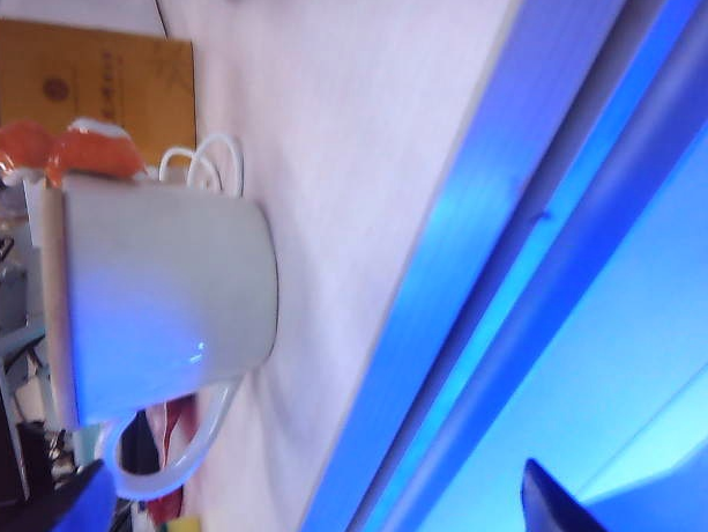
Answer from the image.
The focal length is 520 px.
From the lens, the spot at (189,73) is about 36 cm away.
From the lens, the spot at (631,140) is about 11 cm away.
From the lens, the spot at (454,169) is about 11 cm away.
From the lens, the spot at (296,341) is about 20 cm away.
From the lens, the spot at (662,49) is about 10 cm away.
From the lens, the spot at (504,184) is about 11 cm away.
